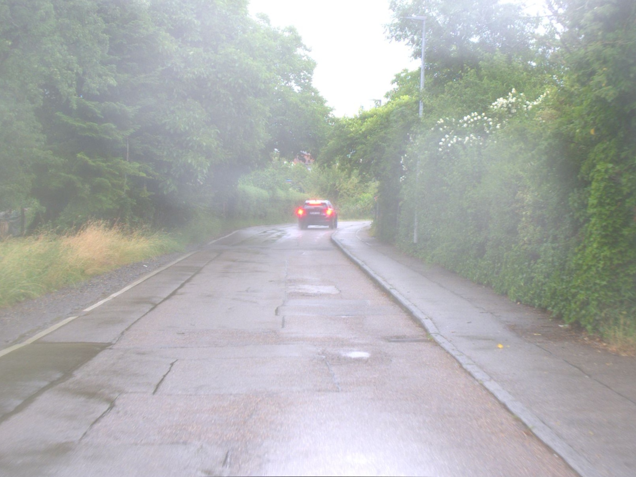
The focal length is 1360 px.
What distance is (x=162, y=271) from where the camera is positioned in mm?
29385

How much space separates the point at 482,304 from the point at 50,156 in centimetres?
1643

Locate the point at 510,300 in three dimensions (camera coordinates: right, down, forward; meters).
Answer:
(2.85, 0.92, 20.22)

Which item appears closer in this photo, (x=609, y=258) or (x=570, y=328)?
(x=609, y=258)

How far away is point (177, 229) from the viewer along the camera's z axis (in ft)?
150

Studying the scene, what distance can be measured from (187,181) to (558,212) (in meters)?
24.0

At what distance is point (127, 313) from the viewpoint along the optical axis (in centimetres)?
1911

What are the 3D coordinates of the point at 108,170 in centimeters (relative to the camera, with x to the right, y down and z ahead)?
(-590, -189, 3831)

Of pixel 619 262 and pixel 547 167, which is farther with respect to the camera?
pixel 547 167

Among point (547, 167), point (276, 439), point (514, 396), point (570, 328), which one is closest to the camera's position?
point (276, 439)

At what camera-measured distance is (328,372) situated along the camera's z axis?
12.5 metres

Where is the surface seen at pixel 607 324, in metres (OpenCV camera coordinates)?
(3.23, 0.95, 15.23)

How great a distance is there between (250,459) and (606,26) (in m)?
7.87

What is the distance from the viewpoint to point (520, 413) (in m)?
9.96

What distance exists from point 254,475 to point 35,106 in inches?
1055

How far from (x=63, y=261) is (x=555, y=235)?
29.9 feet

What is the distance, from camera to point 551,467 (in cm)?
804

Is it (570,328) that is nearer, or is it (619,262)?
(619,262)

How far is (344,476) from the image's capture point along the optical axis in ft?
25.7

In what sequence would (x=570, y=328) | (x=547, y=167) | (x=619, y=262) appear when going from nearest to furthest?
(x=619, y=262)
(x=570, y=328)
(x=547, y=167)

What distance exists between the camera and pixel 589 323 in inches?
633

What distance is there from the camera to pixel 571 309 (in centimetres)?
1690

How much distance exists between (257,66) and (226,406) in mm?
31062
